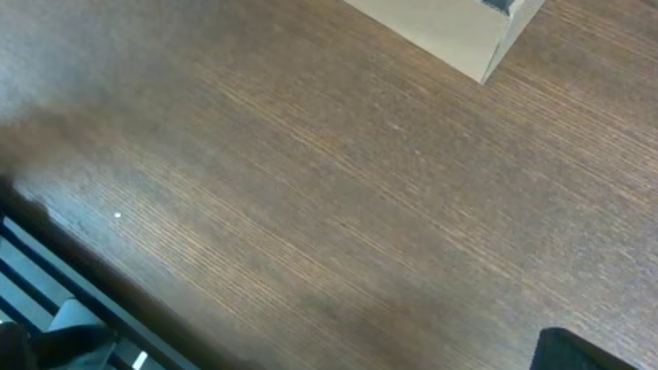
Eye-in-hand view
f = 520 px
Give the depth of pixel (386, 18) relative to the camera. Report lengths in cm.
Approximately 32.7 centimetres.
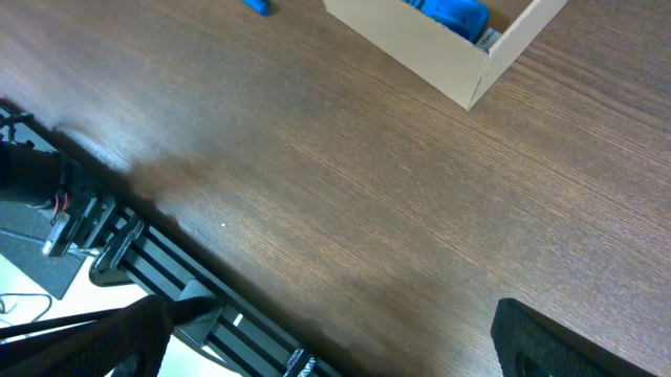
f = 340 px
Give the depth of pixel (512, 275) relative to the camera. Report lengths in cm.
Approximately 29.2 centimetres.
